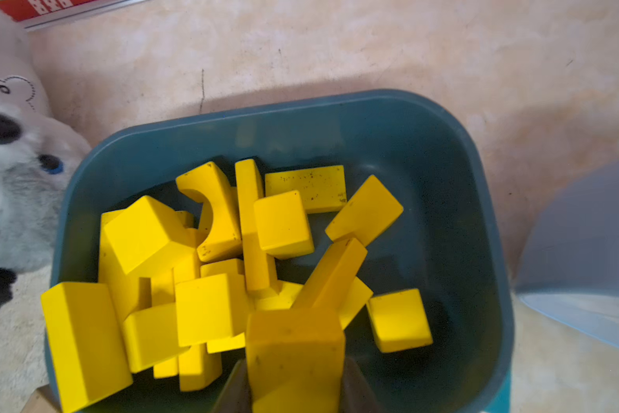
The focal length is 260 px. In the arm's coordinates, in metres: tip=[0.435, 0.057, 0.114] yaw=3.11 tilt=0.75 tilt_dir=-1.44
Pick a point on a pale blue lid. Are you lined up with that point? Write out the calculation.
Pale blue lid: pixel (599, 252)
Going straight down, the gripper lands at: (295, 382)
Offset right in the picture ≈ 0.135 m
Offset up in the picture ≈ 0.048 m
Picture right, in the arm's axes = (cos(yaw), sin(yaw)) = (cos(3.11), sin(3.11)) = (-1.000, 0.032)
Picture up, in the arm's axes = (-sin(yaw), cos(yaw)) = (-0.032, -1.000)
Move = offset right · picture right + offset up · picture up = 0.135 · (-1.000, 0.032) + 0.048 · (-0.032, -1.000) = (-0.137, -0.044) m
New position = tip + move = (0.435, 0.057) + (-0.137, -0.044) = (0.298, 0.013) m
Distance to move = √((-0.137)² + (-0.044)²) = 0.144 m
Lined up (within 0.02 m)? 0.144 ≥ 0.02, so no
